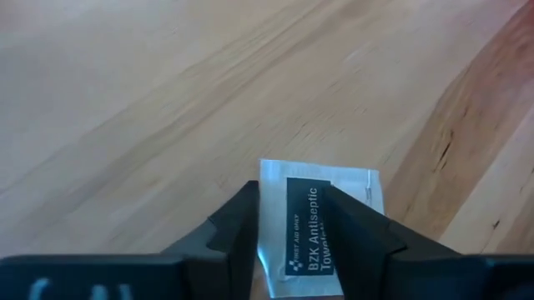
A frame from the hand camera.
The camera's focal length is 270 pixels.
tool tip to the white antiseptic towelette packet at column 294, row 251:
0.9 in
